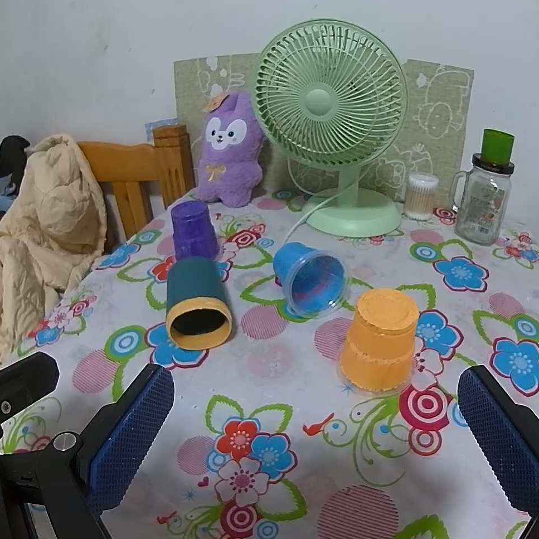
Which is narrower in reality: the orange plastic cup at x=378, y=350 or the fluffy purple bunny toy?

The orange plastic cup

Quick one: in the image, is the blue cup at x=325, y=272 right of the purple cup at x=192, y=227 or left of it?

Right

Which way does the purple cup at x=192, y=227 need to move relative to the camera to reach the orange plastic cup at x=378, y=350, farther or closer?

Closer

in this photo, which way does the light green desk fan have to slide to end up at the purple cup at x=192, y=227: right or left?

Left

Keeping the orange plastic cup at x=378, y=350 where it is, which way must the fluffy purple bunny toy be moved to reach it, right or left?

Right

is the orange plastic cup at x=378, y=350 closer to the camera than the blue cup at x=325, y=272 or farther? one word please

Closer

